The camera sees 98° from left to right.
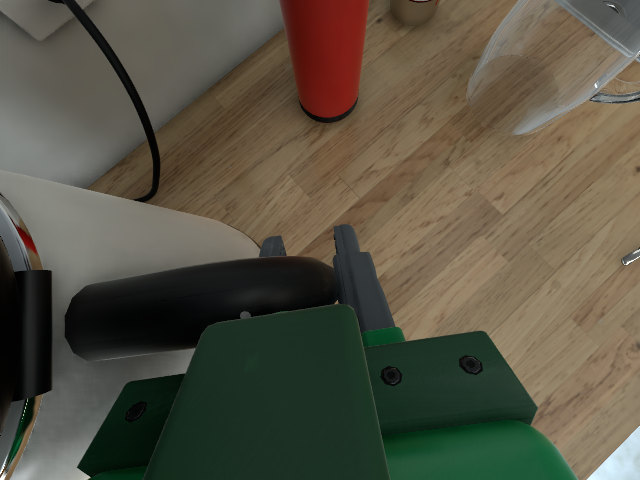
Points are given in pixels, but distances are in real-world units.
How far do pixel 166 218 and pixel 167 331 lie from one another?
0.10 meters

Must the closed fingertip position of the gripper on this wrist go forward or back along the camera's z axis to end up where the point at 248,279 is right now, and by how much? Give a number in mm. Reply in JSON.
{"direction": "back", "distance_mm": 82}

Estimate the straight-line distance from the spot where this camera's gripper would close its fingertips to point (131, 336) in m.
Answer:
0.10

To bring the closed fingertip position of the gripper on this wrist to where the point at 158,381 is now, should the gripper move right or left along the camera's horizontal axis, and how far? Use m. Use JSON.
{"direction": "left", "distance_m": 0.037}

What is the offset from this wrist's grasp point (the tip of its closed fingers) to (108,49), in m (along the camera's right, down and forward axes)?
(-0.133, -0.130, 0.024)

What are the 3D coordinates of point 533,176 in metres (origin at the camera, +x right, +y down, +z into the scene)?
(0.254, -0.076, 0.333)

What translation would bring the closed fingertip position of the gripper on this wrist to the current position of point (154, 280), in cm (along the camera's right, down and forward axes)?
(-4.1, 0.5, -8.1)

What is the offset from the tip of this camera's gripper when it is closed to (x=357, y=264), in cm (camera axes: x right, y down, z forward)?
(2.0, 0.4, -4.2)

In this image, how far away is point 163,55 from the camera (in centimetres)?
30.2

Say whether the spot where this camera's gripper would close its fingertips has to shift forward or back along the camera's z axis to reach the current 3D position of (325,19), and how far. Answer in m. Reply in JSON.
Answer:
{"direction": "forward", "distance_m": 0.057}

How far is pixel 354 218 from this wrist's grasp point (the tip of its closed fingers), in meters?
0.19

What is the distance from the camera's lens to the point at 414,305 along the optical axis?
31.9 cm

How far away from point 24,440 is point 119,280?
0.04 meters

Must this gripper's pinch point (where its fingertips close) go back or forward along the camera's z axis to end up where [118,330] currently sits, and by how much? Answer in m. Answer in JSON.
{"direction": "back", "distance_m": 0.085}

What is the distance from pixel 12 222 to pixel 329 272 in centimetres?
9.0

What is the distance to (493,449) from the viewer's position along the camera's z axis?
0.159 ft

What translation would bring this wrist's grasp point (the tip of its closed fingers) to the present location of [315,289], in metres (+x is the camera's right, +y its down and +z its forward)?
(0.003, 0.009, -0.071)

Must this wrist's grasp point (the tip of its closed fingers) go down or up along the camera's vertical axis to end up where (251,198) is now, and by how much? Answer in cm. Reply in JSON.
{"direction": "up", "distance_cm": 5.8}

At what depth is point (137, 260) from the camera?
0.11 m

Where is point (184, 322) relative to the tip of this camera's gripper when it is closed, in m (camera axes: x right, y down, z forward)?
(-0.030, 0.014, -0.087)
